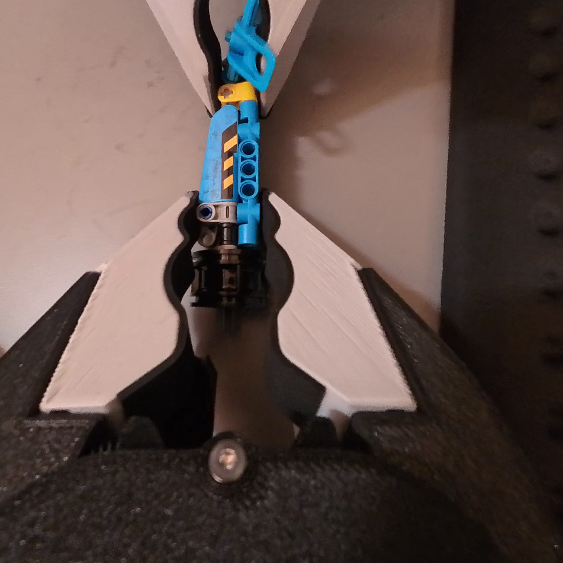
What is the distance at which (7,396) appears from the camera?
2.38 inches

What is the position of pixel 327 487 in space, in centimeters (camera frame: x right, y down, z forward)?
(0.5, 2.8, 5.5)

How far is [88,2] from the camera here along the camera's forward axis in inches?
6.47

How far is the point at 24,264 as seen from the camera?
0.477 ft

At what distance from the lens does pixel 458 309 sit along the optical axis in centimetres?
14.2

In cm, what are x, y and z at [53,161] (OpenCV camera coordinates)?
(-11.4, -6.0, 15.2)

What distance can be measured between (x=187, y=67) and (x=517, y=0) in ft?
0.475

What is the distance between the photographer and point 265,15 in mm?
107

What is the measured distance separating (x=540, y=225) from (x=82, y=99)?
0.683 ft

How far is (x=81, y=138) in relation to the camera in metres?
0.154

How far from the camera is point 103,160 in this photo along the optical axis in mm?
153

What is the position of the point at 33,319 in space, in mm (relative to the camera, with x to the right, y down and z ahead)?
(-110, 16, 143)

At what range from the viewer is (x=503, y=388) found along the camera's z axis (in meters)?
0.131

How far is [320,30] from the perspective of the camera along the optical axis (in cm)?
16.6
